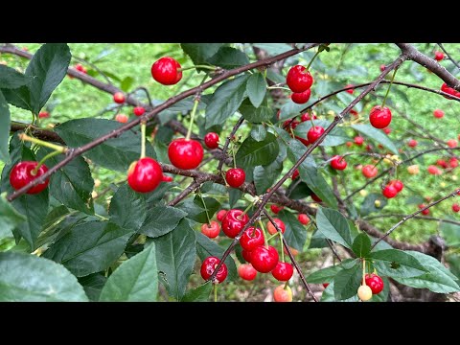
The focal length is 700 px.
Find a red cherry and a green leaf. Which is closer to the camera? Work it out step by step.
Red cherry: pixel (28, 175), depth ≈ 34.6 cm
Green leaf: pixel (109, 148), depth ≈ 41.5 cm
Comparison: 34.6 < 41.5
Answer: red cherry
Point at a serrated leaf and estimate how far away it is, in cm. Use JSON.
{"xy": [89, 246], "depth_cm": 39.6}
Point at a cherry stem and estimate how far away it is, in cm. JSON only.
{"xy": [43, 143], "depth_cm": 31.4}
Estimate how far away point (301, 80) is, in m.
0.464
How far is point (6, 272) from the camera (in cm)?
31.3
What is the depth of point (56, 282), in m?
0.307
